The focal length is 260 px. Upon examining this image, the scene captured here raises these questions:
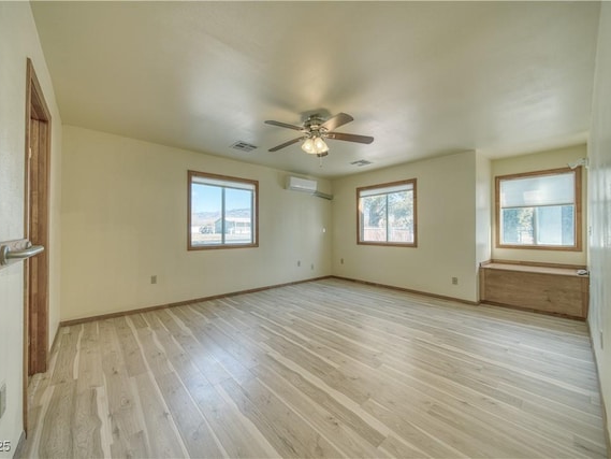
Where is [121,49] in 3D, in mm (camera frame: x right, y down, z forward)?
(-1358, -1320, 1833)

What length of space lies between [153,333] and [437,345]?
3192 mm

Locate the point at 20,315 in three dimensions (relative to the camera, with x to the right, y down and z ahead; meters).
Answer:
(-1.65, 0.50, 1.41)

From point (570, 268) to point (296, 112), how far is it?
476 centimetres

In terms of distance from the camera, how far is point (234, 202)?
192 inches

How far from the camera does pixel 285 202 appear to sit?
5.63 m

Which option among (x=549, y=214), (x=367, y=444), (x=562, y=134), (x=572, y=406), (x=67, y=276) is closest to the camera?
(x=367, y=444)

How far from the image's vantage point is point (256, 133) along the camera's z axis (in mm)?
3456

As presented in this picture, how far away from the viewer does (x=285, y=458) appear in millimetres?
1393

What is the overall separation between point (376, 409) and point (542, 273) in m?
3.73

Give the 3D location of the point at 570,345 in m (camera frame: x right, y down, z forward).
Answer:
(2.78, 1.22, 2.88)

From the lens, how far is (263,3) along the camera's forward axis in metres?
1.50

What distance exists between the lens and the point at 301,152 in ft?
14.0

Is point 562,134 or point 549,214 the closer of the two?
point 562,134

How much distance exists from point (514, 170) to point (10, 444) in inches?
257

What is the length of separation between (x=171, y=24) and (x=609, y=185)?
2.70m

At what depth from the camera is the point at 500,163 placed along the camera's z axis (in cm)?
486

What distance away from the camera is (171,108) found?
2719mm

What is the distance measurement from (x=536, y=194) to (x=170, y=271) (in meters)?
6.15

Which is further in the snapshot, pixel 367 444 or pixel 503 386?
pixel 503 386

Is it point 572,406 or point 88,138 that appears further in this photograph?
point 88,138

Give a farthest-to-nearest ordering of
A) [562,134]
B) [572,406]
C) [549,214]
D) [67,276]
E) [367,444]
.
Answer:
[549,214] > [562,134] > [67,276] > [572,406] > [367,444]

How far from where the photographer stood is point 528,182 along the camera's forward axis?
4.61 metres
